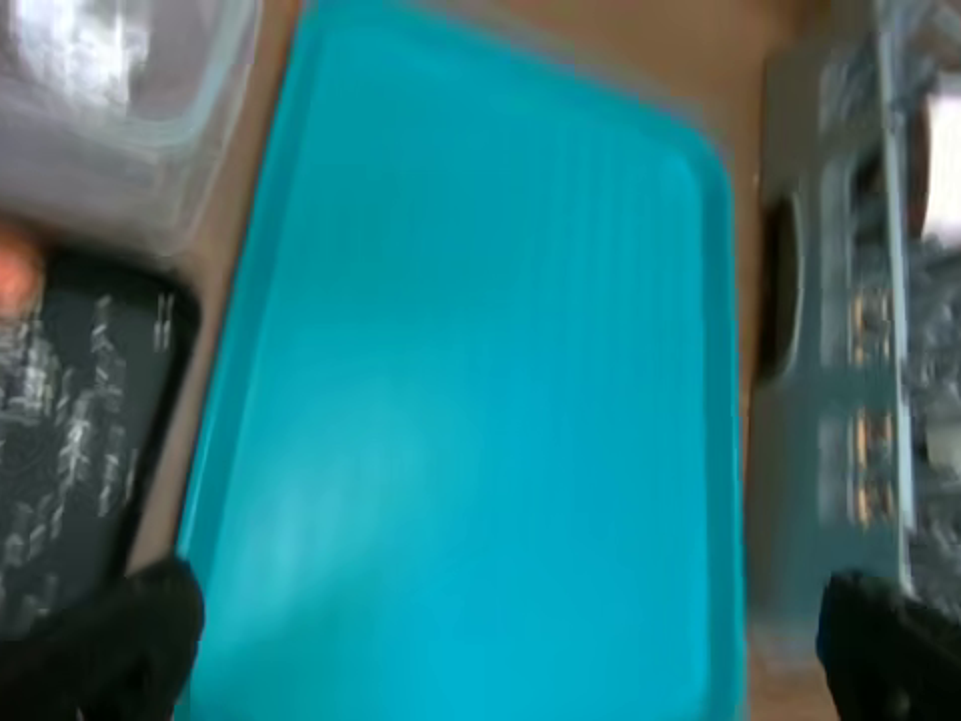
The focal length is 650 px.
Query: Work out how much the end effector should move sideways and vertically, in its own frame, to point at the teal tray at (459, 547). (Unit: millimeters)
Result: Left 26 mm; down 155 mm.
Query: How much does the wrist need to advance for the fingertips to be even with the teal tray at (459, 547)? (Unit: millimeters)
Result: 181 mm.
